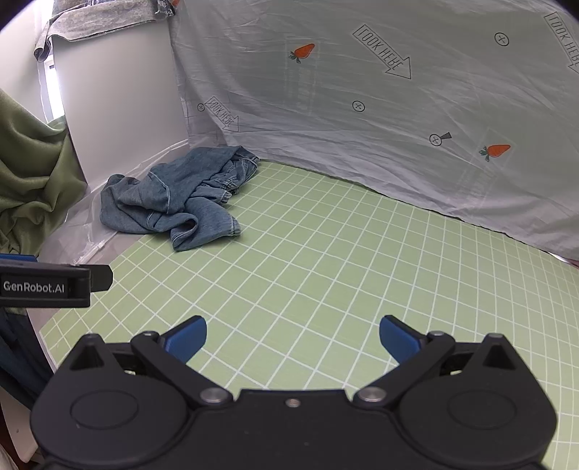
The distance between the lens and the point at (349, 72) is 20 inches.
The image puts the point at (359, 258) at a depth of 17 inches.
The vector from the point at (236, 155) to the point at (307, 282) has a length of 18 inches.
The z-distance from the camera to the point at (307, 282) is 15 inches.
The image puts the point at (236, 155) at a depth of 26 inches.
